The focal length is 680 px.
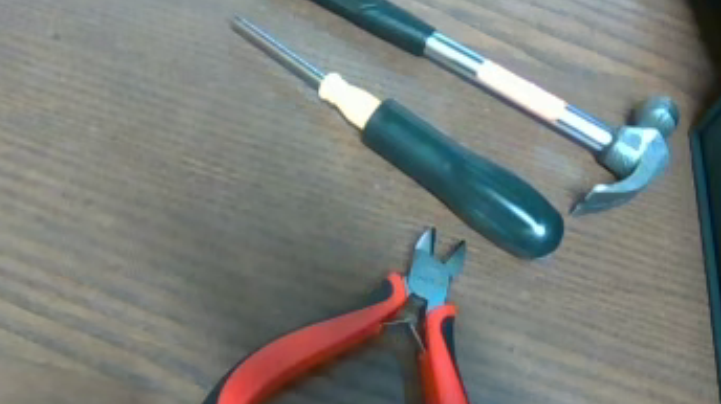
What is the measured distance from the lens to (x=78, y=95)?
0.24 meters

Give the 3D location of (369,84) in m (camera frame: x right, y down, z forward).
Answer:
(0.003, -0.045, 0.269)

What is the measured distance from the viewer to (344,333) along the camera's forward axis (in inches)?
7.58

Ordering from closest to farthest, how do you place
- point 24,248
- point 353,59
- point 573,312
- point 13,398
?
point 13,398 < point 24,248 < point 573,312 < point 353,59

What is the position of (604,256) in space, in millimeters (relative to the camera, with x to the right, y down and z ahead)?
(86, 20, 242)

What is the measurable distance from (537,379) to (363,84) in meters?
0.13

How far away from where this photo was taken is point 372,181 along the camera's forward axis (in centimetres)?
24.1

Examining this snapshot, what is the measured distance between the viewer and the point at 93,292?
0.20 m

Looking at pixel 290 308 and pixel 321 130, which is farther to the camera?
pixel 321 130

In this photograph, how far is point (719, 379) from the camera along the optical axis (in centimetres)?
22.3

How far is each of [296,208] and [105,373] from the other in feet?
0.27

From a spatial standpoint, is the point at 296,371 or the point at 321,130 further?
the point at 321,130

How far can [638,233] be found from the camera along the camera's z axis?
0.25 m

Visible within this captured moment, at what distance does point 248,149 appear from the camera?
239mm

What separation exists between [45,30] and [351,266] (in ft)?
0.48

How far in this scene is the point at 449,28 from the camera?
0.975 ft

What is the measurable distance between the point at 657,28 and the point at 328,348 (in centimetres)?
23.5

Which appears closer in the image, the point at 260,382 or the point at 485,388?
the point at 260,382

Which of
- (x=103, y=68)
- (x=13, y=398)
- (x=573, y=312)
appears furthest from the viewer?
(x=103, y=68)

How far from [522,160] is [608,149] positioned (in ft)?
0.11

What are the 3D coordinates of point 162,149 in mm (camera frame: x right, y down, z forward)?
(-68, -18, 231)

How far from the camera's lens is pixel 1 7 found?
0.25m

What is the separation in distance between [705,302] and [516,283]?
7.0cm
